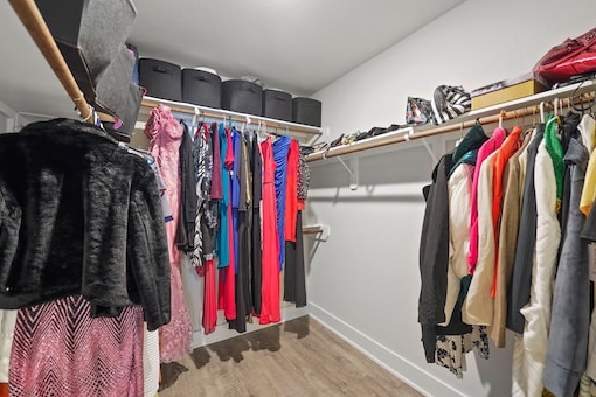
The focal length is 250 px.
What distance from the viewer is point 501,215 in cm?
87

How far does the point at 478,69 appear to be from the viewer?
129 centimetres

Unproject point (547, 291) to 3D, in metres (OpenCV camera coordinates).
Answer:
(0.81, 0.30, 0.73)

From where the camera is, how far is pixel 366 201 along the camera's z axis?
1997mm

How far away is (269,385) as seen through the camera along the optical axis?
1.68m

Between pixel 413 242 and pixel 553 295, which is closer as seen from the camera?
pixel 553 295

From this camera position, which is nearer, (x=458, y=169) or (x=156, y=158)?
(x=458, y=169)

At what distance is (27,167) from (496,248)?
1.65m

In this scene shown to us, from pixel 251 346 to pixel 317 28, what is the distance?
8.05 ft

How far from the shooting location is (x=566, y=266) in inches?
26.9

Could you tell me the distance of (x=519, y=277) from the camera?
796mm

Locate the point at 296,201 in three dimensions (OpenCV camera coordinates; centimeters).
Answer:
(1, 2, 215)

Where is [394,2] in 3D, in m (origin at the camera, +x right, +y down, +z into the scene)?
(0.56, -1.12, 1.40)

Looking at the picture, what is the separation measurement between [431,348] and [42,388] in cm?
142

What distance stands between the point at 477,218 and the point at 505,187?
0.51 ft

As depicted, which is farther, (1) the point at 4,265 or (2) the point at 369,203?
(2) the point at 369,203

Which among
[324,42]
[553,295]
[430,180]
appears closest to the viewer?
[553,295]

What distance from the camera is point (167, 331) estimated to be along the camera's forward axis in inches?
68.7

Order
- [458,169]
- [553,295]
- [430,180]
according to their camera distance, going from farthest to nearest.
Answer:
[430,180] > [458,169] > [553,295]

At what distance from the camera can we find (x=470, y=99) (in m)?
1.12

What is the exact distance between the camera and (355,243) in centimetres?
211

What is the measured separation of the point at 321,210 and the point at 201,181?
117 cm

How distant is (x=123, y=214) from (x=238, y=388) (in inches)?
54.2
